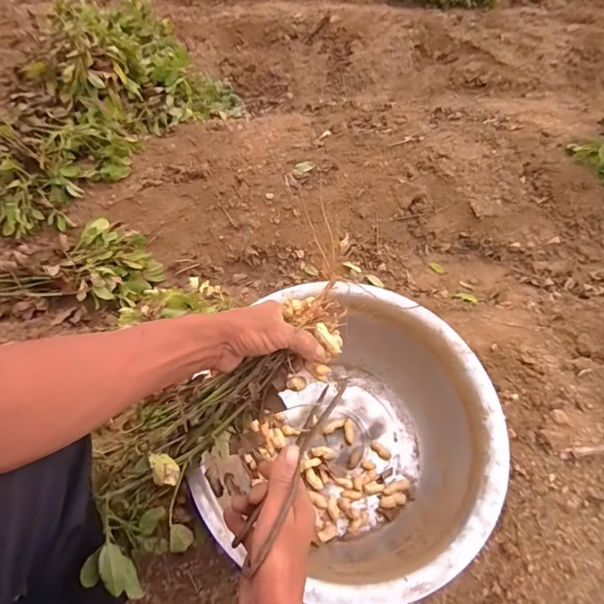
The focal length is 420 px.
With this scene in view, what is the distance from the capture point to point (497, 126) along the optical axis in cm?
135.9

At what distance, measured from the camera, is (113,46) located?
1.133m

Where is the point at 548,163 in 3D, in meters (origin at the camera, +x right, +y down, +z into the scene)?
(0.737, -0.414, 1.248)

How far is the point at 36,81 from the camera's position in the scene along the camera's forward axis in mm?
1067

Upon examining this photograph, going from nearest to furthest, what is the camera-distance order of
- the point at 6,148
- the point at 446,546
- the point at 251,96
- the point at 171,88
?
the point at 446,546, the point at 6,148, the point at 171,88, the point at 251,96

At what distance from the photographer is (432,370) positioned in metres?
0.781

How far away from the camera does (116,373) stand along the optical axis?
357 mm

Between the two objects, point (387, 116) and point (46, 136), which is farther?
point (387, 116)

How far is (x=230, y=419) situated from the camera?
1.500ft

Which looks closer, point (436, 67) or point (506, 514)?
point (506, 514)

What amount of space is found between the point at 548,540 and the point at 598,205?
3.172 feet

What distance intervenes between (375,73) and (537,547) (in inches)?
63.52

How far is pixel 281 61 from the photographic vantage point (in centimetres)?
160.6

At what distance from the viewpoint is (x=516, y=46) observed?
5.666 ft

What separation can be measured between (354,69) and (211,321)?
155.7cm

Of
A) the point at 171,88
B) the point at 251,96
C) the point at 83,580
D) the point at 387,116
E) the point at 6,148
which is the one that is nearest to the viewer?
the point at 83,580

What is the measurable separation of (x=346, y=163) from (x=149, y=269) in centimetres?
59.9

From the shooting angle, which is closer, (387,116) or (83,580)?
(83,580)

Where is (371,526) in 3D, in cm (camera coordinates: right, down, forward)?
(11.1, 35.6, 67.1)

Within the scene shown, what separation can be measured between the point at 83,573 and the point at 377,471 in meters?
0.445

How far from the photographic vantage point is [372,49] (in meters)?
1.660

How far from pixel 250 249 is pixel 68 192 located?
46.5cm

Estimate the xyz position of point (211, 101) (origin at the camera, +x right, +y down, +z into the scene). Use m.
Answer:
(-0.325, -0.720, 1.511)
